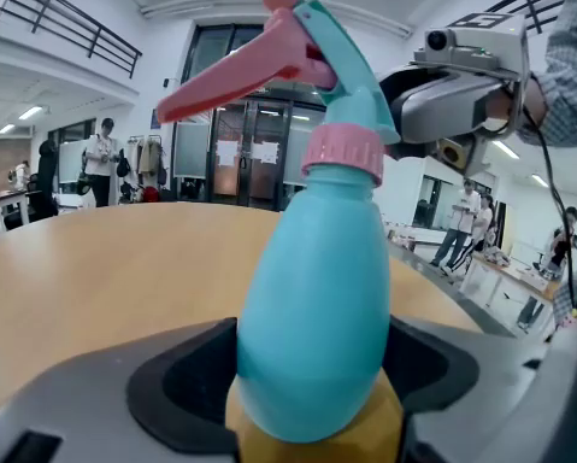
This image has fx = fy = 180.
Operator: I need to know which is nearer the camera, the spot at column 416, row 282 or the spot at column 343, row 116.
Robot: The spot at column 343, row 116.
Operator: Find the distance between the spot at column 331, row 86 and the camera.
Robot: 64 mm.
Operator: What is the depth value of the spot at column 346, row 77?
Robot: 61 mm.
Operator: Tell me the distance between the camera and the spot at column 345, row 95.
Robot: 63 mm.
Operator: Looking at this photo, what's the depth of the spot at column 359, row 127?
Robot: 58 mm.
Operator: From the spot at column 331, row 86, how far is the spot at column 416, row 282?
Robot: 311 mm.
